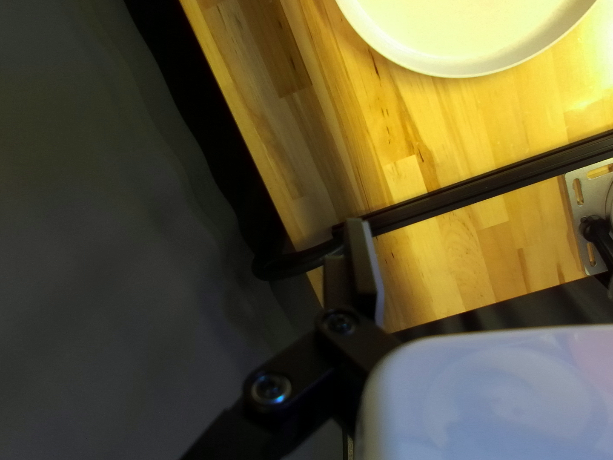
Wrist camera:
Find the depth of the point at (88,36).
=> 462 mm.
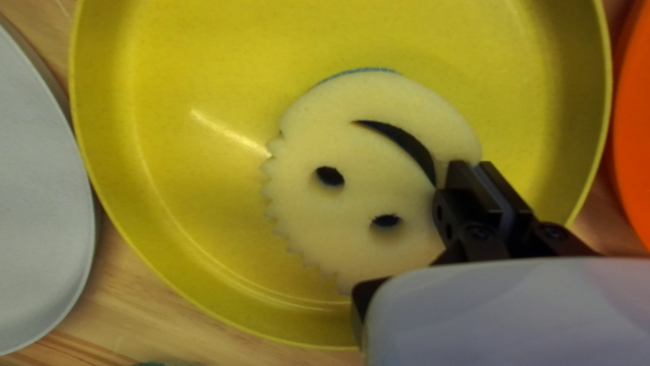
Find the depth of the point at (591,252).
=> 102 mm.
